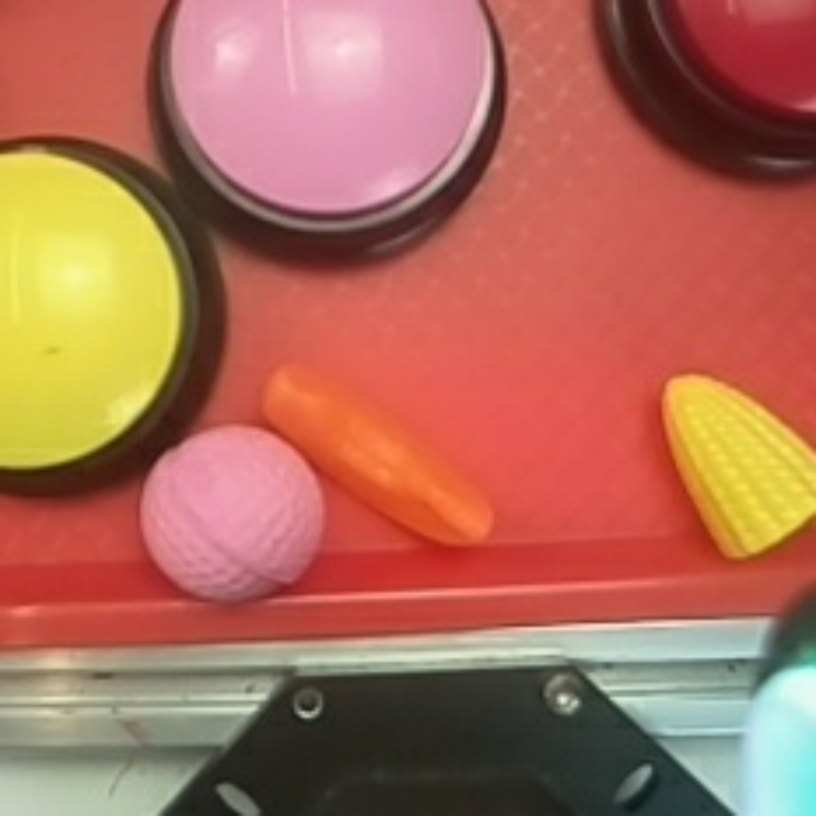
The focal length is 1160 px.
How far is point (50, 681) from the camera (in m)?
0.284
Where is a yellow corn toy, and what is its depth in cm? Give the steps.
Position in the image: (747, 464)
Edges: (663, 397), (797, 530)
Apparent size = sqrt((797 - 663)^2 + (530 - 397)^2) = 189 px
True size: about 4.4 cm
Depth = focal length * true size / apparent size = 1160 * 4.4 / 189 = 27.0 cm
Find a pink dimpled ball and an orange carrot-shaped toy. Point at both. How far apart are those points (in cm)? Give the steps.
Pink dimpled ball: pixel (232, 516), depth: about 25.0 cm
Orange carrot-shaped toy: pixel (383, 457), depth: about 26.6 cm
Offset across the image: about 3.5 cm
Depth offset = 26.6 - 25.0 = 1.6 cm
Straight-line distance = sqrt(offset across the image^2 + depth offset^2) = sqrt(3.5^2 + 1.6^2) = 3.8 cm
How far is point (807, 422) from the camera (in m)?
0.286
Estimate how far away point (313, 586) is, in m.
0.270
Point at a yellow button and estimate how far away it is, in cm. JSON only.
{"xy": [29, 306], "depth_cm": 24.7}
